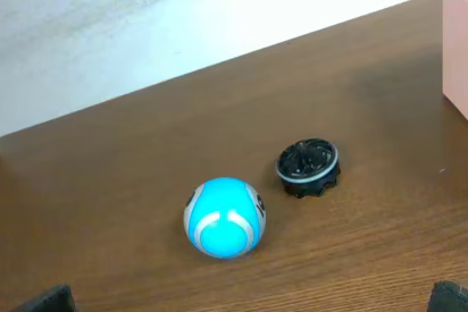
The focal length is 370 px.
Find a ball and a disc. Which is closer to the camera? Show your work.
Ball: pixel (225, 217), depth ≈ 25.0 cm
Disc: pixel (307, 166), depth ≈ 30.4 cm
Depths: 25.0 < 30.4
Closer to the camera: ball
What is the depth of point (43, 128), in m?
0.63
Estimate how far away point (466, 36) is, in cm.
27.2
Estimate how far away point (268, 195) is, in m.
0.32
